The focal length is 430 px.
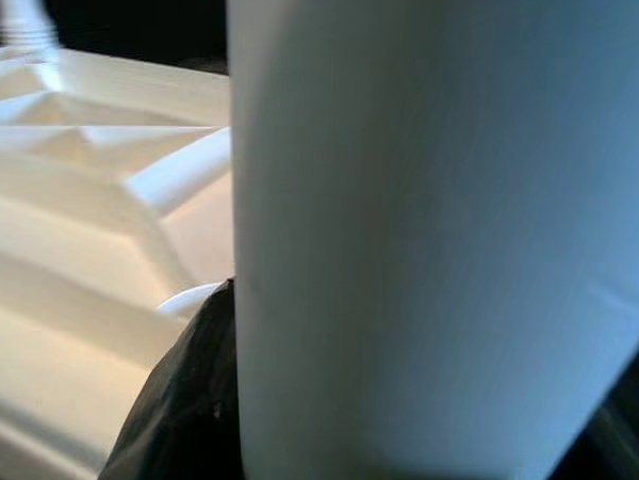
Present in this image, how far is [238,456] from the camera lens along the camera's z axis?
0.061 metres

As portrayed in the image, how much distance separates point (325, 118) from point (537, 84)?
20 millimetres

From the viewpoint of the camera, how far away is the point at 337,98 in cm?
4.1

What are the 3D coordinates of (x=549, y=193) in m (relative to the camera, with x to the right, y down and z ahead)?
(0.023, -0.005, 0.043)

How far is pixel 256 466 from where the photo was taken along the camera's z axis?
0.060 meters

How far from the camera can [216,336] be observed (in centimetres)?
6.6

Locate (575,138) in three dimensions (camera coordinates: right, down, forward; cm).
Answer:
(2.4, -1.0, 4.1)

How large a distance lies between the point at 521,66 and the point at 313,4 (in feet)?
0.066

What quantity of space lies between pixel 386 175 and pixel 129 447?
0.162 ft

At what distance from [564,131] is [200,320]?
5.6 cm

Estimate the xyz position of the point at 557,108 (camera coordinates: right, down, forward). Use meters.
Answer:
(0.022, -0.012, 0.040)

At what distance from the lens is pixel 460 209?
0.141 ft

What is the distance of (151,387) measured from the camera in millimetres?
62

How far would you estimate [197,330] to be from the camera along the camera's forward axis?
66mm

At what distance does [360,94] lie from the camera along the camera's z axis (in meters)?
0.041

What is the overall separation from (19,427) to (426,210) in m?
0.128

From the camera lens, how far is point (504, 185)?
0.138 ft
